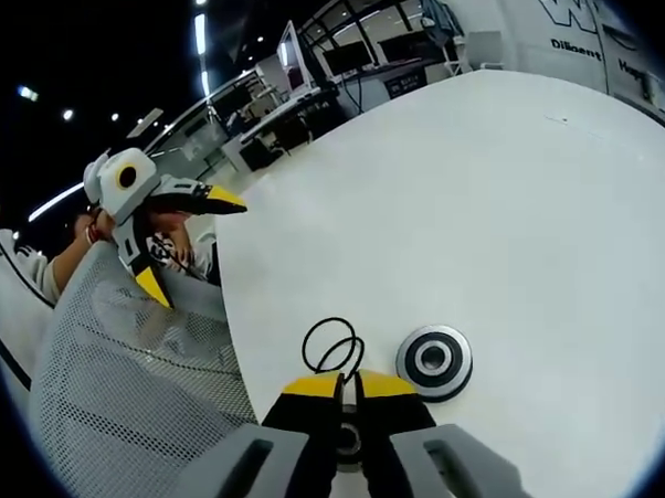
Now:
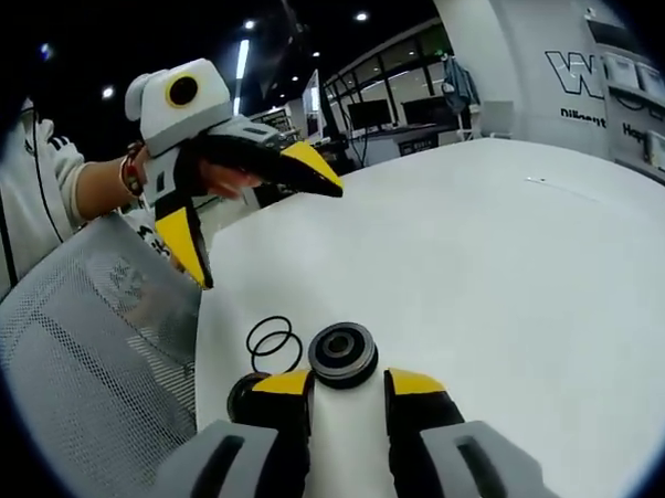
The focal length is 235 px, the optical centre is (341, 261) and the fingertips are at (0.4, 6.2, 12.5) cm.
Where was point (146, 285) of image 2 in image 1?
[152, 309]
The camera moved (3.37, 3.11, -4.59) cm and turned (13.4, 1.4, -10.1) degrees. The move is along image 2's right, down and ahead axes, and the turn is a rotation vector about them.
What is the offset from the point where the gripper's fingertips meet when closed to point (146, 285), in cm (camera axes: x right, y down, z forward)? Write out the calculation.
Same point in image 1: (152, 309)
Lens distortion: significant, but it mostly cancels in the depth
Corrected for the turn = (152, 309) rotated by (-13.4, -1.4, 10.1) degrees = (119, 333)
Disparity in y = 333 - 285 = 48 px
Pixels from centre = 333 - 261 = 72 px
Depth = (focal length * move down - pixels from centre * move ahead) / disparity = (235 * 3.11 - 72 * (-4.59)) / 48 = (730.85 - (-330.48)) / 48 = 1061.33 / 48 = 22.1 cm
Right of the camera ≈ -24.8 cm
Down from the camera ≈ 3.1 cm
Offset = (right, down, depth) - fingertips = (-24.8, 3.1, 22.1) - (0.4, 6.2, 12.5) = (-25.2, -3.1, 9.6) cm
Is that point where the fingertips would close? no
